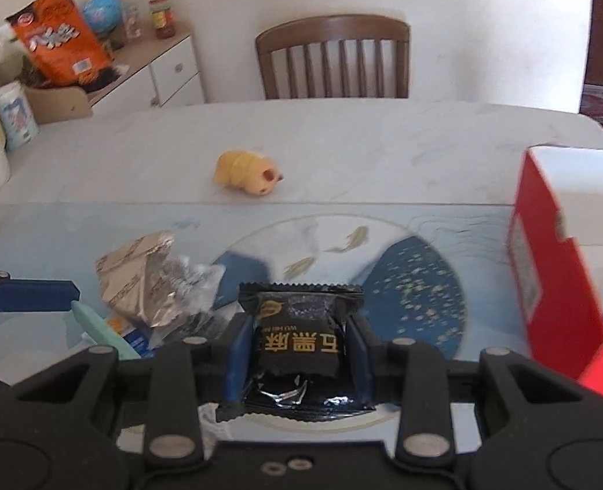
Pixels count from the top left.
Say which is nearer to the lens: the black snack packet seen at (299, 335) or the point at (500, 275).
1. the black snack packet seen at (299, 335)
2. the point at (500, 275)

1. the black snack packet seen at (299, 335)

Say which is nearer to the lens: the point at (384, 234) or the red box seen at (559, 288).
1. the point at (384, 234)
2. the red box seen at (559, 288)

2. the red box seen at (559, 288)

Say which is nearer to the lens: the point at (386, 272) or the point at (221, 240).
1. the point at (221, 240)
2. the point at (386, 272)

2. the point at (386, 272)

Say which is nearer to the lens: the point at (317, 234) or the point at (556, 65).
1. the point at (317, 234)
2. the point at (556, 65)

1. the point at (317, 234)

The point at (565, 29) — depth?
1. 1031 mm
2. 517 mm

1. 1031 mm

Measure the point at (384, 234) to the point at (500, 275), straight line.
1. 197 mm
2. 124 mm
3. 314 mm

2. 124 mm

